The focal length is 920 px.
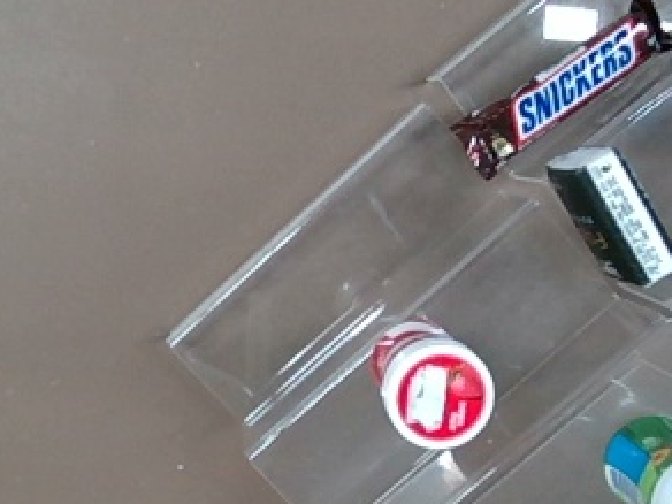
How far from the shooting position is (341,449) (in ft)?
1.927

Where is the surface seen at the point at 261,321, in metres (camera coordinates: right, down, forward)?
(-0.049, 0.046, 0.599)

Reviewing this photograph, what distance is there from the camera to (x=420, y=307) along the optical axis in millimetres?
598

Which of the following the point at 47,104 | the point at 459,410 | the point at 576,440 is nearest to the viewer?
the point at 459,410

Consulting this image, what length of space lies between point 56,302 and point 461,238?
0.882 ft

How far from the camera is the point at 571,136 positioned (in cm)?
58.4

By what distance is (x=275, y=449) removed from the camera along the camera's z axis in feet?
1.914

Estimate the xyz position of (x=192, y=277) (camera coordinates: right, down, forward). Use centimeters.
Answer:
(-9.4, 1.7, 59.5)

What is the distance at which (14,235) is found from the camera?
58.4cm

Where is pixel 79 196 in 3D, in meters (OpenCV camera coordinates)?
(-0.166, -0.036, 0.584)

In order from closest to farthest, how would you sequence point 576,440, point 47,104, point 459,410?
1. point 459,410
2. point 576,440
3. point 47,104

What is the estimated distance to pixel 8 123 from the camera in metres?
0.576

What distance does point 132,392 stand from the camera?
1.964 feet

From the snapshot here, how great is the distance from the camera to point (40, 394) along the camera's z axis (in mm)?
594

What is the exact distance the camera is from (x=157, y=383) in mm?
600

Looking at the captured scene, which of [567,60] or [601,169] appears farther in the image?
[567,60]

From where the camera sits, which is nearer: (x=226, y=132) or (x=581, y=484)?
(x=581, y=484)

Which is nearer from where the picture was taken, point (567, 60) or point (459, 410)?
point (459, 410)

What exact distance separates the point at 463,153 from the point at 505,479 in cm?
20.4

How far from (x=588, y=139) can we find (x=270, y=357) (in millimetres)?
242

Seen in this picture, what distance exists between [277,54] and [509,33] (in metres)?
0.145

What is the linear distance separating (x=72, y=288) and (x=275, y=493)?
19.5 cm

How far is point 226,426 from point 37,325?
0.470 feet
